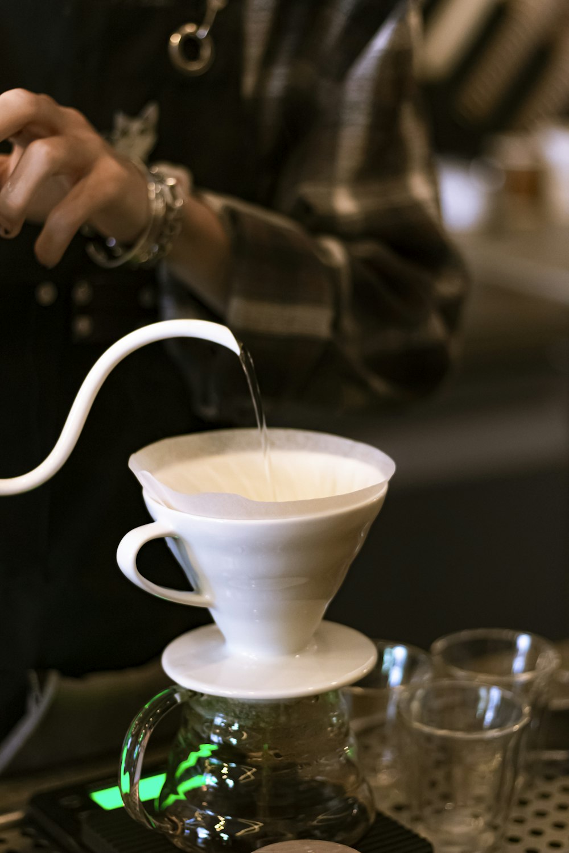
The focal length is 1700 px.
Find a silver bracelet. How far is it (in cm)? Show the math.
Location: (153, 231)
Edge pixels: (112, 269), (181, 187)
Span in pixels = √((181 - 112)² + (269 - 187)²) = 107 px
True span ≈ 5.8 cm
Depth = focal length · true span / span in pixels = 1700 · 5.8 / 107 = 92.1 cm
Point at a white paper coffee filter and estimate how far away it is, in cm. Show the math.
Location: (257, 480)
Edge pixels: (134, 472), (392, 472)
Span in pixels = 392 - 134 = 258 px
True span ≈ 12.3 cm
Depth = focal length · true span / span in pixels = 1700 · 12.3 / 258 = 81.0 cm
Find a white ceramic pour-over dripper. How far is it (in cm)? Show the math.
Location: (260, 554)
Edge pixels: (250, 431), (271, 695)
Span in pixels = √((271 - 250)² + (695 - 431)²) = 265 px
True span ≈ 11.8 cm
Depth = focal length · true span / span in pixels = 1700 · 11.8 / 265 = 75.7 cm
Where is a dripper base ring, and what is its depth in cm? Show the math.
Location: (273, 673)
Edge pixels: (162, 666), (375, 659)
Span in pixels = √((375 - 162)² + (666 - 659)²) = 213 px
True span ≈ 9.6 cm
Depth = focal length · true span / span in pixels = 1700 · 9.6 / 213 = 76.6 cm
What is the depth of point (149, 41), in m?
1.000
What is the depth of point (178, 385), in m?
1.019
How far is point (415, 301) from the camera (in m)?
1.184
